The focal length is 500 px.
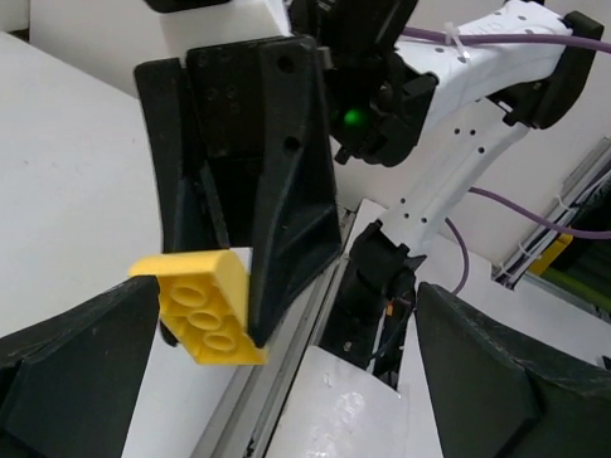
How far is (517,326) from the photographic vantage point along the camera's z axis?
84.1 centimetres

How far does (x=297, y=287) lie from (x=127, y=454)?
0.347 metres

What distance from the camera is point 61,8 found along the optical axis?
929 millimetres

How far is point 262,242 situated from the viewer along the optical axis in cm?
19.1

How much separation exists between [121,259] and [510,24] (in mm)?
503

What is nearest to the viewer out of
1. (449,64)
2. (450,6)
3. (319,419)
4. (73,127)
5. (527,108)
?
(449,64)

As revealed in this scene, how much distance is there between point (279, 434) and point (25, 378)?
19.13 inches

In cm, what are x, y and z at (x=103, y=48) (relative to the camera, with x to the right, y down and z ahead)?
(-38.7, -34.8, 94.8)

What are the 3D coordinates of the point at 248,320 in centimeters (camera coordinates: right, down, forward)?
(-2.1, 3.4, 18.1)

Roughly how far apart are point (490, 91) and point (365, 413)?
1.261ft

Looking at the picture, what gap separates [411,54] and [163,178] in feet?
0.775

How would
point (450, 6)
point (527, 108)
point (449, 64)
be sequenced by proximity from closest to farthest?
point (449, 64), point (527, 108), point (450, 6)

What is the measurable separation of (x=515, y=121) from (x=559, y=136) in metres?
0.345

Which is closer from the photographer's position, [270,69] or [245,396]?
[270,69]

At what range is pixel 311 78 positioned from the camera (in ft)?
0.652

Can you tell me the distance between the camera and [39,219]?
2.042 feet

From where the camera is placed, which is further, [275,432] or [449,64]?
[275,432]

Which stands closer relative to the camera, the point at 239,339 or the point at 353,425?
the point at 239,339

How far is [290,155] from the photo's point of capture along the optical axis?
0.201 metres

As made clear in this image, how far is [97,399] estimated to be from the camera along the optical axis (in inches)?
4.22

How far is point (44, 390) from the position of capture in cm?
8.6

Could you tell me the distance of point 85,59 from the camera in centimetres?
97.5

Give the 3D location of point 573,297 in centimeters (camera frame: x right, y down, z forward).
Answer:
(54.3, 13.9, 99.3)
